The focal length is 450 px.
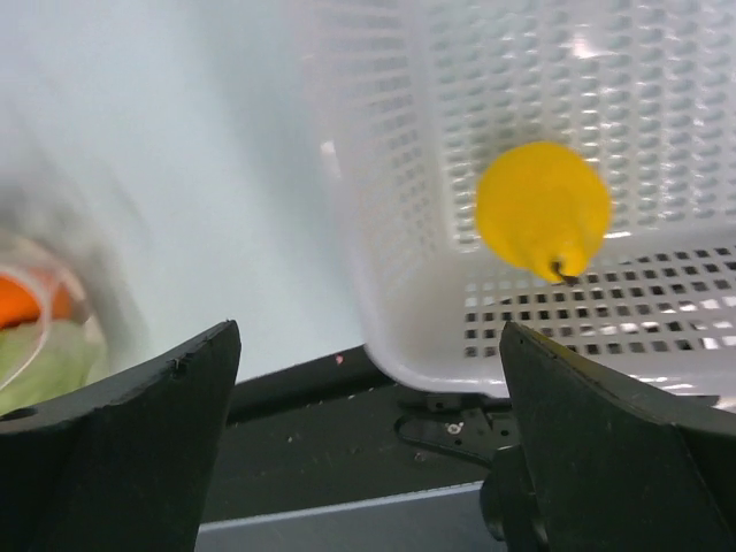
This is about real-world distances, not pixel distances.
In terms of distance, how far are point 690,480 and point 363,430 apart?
371 mm

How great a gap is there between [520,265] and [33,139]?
38.6cm

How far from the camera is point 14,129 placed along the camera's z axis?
1.175ft

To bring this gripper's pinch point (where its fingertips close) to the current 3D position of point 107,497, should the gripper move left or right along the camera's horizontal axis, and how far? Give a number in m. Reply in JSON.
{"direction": "left", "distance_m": 0.045}

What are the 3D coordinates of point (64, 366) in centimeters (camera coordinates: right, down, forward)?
(-24.9, 7.0, 35.9)

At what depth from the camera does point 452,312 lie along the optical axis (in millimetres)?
277

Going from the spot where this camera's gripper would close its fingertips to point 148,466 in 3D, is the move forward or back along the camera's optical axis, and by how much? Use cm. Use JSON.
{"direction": "back", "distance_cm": 5.9}

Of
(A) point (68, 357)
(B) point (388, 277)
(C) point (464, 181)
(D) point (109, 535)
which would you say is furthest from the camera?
(A) point (68, 357)

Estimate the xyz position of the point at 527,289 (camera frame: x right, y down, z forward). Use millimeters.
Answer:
(95, 6, 278)

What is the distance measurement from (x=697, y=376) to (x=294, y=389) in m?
0.311

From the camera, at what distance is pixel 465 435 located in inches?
14.92

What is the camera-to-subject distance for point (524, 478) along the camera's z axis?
23.3cm

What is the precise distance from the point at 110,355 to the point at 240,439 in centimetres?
15.5

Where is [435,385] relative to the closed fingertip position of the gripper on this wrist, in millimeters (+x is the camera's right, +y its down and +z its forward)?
(34, 40, 92)

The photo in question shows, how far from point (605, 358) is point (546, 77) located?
0.160m

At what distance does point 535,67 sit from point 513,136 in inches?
1.55

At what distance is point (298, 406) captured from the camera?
42.3 cm

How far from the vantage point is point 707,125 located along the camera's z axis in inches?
9.86

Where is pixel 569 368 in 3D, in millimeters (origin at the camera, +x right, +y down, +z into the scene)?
(45, 20, 102)

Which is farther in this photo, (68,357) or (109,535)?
(68,357)

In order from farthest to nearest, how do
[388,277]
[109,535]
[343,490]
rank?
[343,490] > [388,277] > [109,535]

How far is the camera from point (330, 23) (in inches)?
8.43

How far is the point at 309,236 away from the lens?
1.117 feet

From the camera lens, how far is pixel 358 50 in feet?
0.762

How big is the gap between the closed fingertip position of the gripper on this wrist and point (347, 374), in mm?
255

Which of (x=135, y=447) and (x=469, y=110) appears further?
(x=469, y=110)
